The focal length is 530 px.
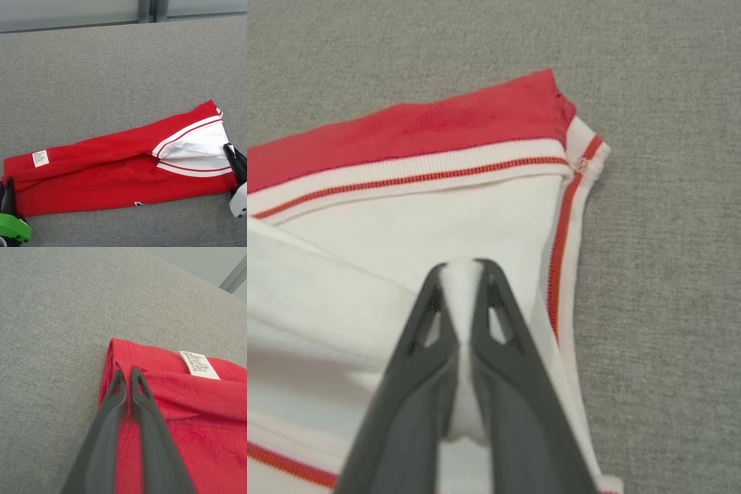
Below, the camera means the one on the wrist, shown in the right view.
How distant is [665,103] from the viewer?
20.7 centimetres

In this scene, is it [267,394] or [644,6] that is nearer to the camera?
[267,394]

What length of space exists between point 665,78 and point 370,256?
0.453 ft

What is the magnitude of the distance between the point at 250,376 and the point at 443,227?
71 millimetres

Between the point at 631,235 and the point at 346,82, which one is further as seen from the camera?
the point at 346,82

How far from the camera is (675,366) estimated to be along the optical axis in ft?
0.500

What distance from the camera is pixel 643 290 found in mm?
165

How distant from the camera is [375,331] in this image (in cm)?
12.7

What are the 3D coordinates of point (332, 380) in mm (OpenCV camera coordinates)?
(-44, 37, 142)

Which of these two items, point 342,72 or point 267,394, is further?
point 342,72

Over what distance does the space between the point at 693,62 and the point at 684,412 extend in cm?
14.4

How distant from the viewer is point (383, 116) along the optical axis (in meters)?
0.196

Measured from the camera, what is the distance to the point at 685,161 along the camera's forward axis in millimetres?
190

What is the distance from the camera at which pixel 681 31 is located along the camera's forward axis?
0.762ft

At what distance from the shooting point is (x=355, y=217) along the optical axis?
0.563ft

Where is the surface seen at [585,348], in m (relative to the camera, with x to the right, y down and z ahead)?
(0.026, 0.029, 0.157)

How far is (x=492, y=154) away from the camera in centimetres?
17.7

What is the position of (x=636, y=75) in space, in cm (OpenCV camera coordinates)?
(5.7, -7.0, 21.8)

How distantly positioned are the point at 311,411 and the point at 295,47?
0.644 feet

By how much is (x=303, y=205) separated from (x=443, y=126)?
0.057 metres

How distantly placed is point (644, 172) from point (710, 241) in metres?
0.033
